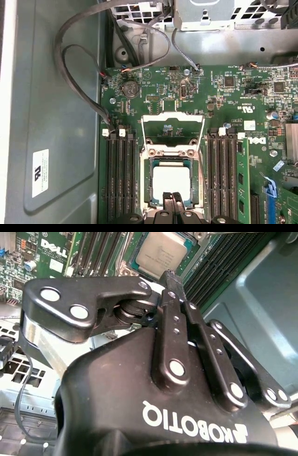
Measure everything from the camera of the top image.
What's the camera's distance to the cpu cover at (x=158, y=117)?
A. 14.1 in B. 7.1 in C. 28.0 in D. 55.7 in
B.
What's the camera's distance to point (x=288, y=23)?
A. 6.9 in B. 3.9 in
A.
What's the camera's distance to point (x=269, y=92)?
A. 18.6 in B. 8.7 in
B.
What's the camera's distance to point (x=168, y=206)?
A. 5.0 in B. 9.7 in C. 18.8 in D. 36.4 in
A.
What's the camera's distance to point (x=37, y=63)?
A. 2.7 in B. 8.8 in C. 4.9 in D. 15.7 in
C.
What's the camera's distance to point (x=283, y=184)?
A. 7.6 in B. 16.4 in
A.
